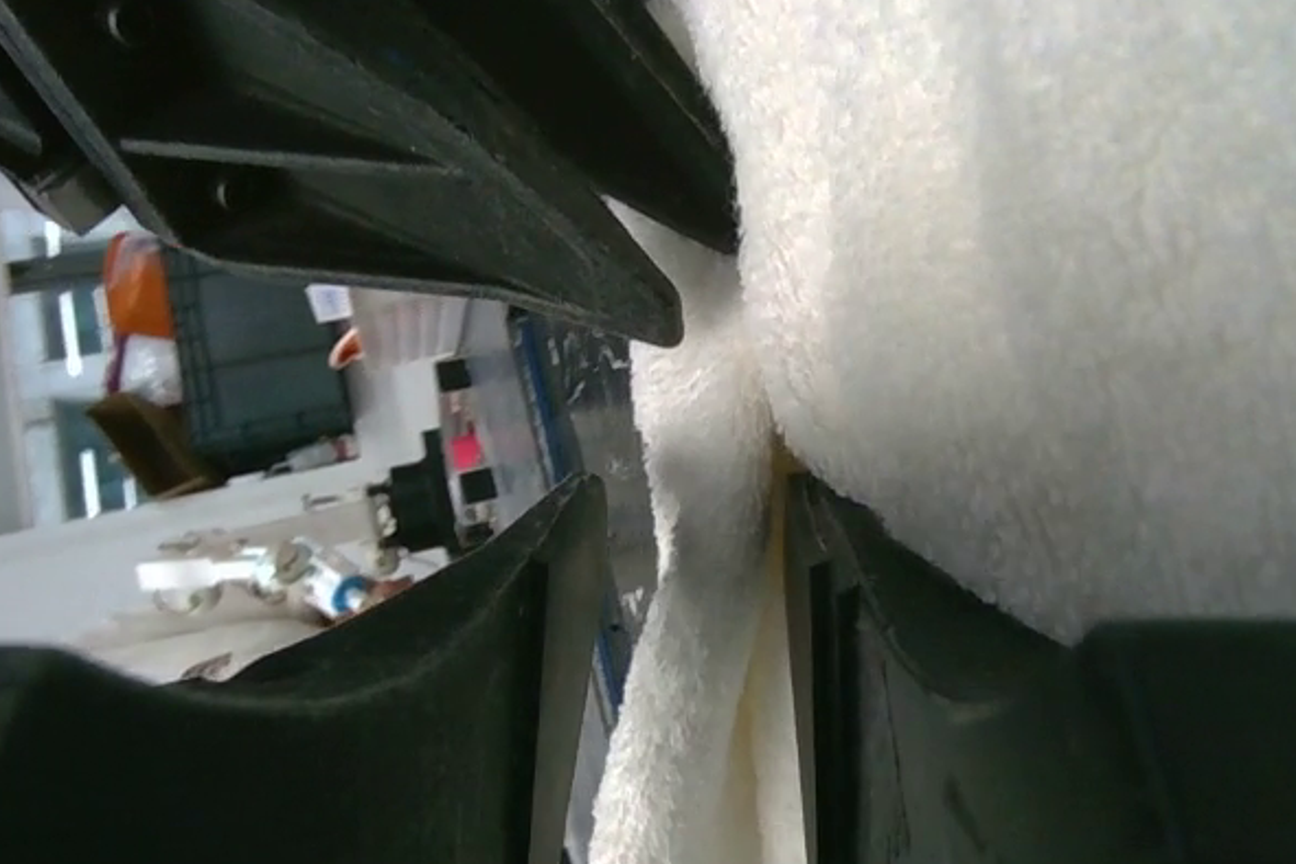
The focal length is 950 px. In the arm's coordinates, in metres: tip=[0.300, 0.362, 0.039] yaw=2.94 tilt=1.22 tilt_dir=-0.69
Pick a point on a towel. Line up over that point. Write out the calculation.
Towel: pixel (1189, 303)
Where the gripper would land: (696, 489)
Error right in the picture ≈ 0.070 m
Error up in the picture ≈ 0.051 m
Picture right, in the arm's axes = (cos(yaw), sin(yaw)) = (cos(2.94), sin(2.94)) = (-0.980, 0.200)
Picture up, in the arm's axes = (-sin(yaw), cos(yaw)) = (-0.200, -0.980)
Move = error right · picture right + error up · picture up = 0.070 · (-0.980, 0.200) + 0.051 · (-0.200, -0.980) = (-0.079, -0.036) m
New position = tip + move = (0.300, 0.362) + (-0.079, -0.036) = (0.221, 0.326) m
Distance to move = √((-0.079)² + (-0.036)²) = 0.087 m
Already lined up (within 0.02 m)? 0.087 ≥ 0.02, so no
